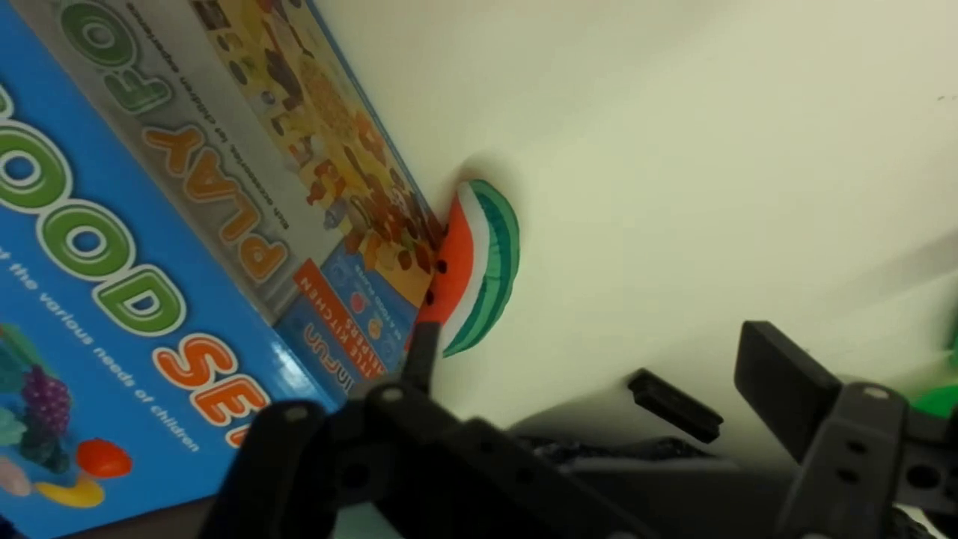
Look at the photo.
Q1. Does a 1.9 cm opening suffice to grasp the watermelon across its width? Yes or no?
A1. No

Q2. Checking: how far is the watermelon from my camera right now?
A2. 31.1 cm

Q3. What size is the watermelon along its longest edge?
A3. 10.7 cm

